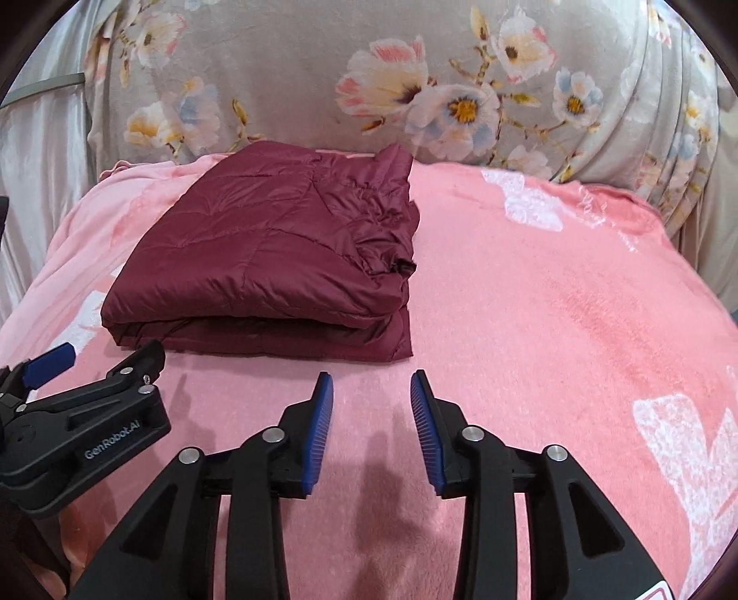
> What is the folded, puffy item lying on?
A pink bedspread or blanket
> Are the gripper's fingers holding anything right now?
No, they're empty.
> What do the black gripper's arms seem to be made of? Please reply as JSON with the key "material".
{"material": "plastic"}
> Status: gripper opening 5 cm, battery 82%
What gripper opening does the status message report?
The status message reports a gripper opening of 5 cm.
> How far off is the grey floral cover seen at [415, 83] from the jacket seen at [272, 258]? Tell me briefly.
50.0 cm
